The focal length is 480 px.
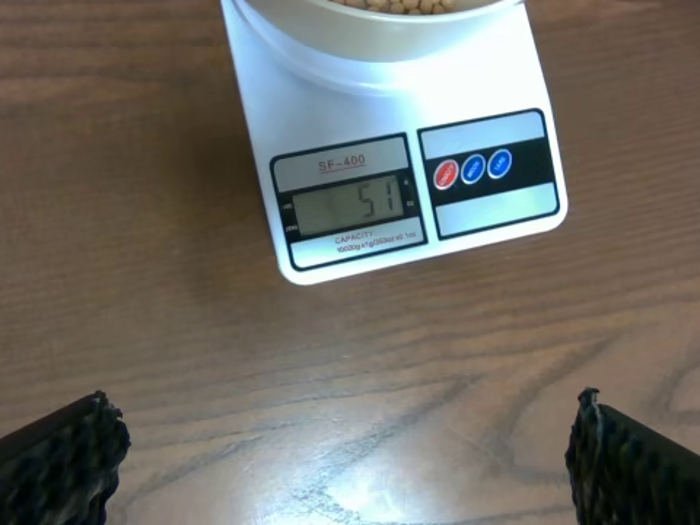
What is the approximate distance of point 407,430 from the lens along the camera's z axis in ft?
0.782

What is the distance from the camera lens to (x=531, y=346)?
0.249m

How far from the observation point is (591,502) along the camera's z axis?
0.091 m

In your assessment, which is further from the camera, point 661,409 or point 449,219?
point 661,409

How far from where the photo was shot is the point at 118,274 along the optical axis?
0.229 m

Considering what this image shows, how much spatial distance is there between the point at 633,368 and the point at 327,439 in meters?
0.169

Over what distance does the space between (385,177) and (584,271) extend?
0.123m

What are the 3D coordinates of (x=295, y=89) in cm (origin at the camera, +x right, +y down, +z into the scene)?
(-2.6, -8.1, 22.2)

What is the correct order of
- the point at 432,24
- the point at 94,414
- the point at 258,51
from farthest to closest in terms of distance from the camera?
the point at 258,51
the point at 432,24
the point at 94,414

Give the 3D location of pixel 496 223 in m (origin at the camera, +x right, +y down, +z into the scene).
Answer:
(0.073, -0.019, 0.237)

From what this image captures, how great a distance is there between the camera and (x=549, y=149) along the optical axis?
0.783ft

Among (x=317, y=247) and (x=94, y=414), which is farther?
(x=317, y=247)

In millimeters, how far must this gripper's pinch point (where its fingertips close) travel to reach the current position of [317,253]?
135

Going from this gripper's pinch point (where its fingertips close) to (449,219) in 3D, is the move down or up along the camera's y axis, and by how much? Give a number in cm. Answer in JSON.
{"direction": "up", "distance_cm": 5.5}

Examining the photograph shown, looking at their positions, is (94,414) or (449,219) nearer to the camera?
(94,414)

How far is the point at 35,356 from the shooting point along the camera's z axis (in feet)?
0.727

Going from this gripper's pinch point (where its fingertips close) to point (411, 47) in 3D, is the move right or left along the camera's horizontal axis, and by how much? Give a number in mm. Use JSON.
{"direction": "right", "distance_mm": 24}

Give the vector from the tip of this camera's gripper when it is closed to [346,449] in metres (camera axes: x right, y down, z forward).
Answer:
(-0.001, 0.059, 0.139)

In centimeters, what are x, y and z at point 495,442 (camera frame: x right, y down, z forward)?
(7.5, 9.3, 24.3)

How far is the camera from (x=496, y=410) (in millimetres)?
244

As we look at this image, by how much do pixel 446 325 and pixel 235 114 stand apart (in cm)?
15.4

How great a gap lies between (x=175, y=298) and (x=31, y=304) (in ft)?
0.219

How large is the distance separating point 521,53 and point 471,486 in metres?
0.222

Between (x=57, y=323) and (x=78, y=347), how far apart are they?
1.5 centimetres

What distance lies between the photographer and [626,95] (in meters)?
0.270

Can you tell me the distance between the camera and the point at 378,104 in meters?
0.227

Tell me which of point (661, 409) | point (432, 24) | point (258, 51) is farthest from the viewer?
point (661, 409)
